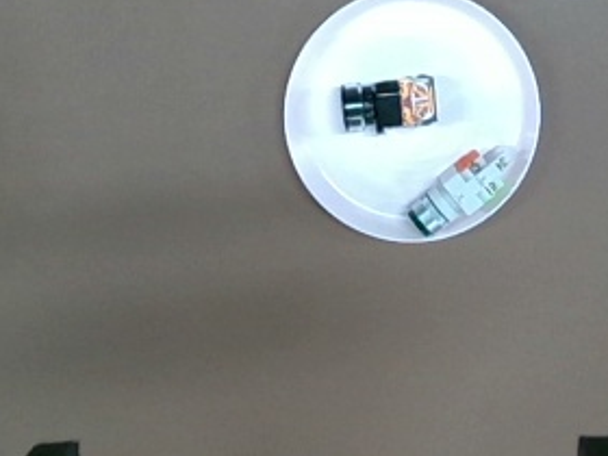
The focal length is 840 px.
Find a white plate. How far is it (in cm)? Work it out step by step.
Position in the image: (407, 31)
Endpoints: (285, 115), (539, 115)
Apparent size = 539 - 285 = 254 px
Physical size: about 18.5 cm
Distance from the camera = focal length * physical size / apparent size = 840 * 18.5 / 254 = 61.2 cm
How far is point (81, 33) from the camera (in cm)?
61.6
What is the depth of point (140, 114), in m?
0.624
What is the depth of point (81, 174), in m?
0.629
